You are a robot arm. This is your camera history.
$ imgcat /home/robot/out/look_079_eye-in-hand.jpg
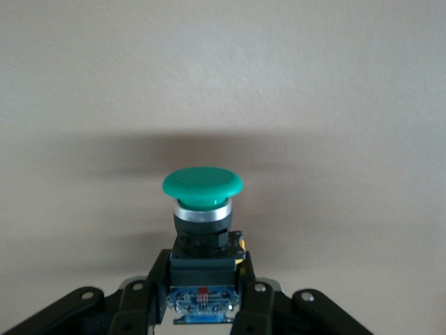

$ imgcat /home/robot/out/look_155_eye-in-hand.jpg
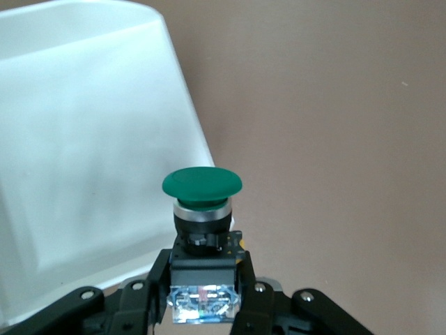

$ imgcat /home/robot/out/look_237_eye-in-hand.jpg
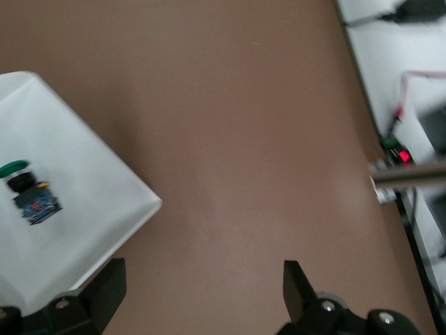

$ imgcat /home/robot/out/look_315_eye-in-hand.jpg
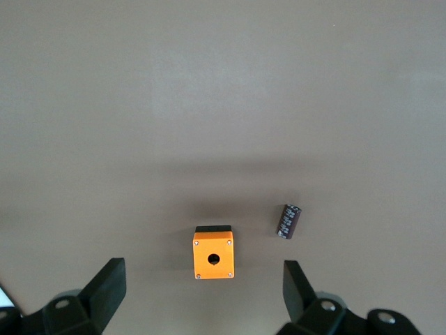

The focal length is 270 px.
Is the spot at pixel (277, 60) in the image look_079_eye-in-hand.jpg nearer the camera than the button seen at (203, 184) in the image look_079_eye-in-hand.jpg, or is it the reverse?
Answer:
the button seen at (203, 184) in the image look_079_eye-in-hand.jpg
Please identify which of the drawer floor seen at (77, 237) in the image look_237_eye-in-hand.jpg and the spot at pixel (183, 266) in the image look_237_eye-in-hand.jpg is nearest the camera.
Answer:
the drawer floor seen at (77, 237) in the image look_237_eye-in-hand.jpg
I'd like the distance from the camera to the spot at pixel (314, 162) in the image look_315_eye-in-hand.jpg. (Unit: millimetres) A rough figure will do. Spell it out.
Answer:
five hundred nineteen millimetres
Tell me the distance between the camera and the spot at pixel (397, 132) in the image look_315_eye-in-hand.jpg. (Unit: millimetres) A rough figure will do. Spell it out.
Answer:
five hundred twelve millimetres
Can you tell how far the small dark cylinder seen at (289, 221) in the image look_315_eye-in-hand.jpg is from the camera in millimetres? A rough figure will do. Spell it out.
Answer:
five hundred eighteen millimetres
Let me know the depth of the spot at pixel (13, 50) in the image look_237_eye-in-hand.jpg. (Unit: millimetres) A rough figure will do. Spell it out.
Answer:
four hundred thirty-nine millimetres
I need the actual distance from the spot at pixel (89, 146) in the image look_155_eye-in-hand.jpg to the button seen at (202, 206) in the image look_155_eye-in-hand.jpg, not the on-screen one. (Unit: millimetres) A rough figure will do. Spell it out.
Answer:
two hundred twenty-six millimetres
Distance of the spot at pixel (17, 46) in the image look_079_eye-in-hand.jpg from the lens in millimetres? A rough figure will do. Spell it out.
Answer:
one hundred seventy millimetres
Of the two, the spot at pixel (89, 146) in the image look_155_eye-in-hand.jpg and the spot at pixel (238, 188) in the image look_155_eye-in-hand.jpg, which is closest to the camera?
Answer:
the spot at pixel (238, 188) in the image look_155_eye-in-hand.jpg
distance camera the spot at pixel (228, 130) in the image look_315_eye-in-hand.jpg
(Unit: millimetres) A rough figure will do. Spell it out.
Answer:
five hundred three millimetres
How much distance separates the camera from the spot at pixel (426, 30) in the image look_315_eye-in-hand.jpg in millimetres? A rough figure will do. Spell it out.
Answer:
four hundred seventy-eight millimetres
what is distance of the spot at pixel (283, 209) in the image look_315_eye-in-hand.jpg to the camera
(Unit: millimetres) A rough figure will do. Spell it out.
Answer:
five hundred thirty-three millimetres
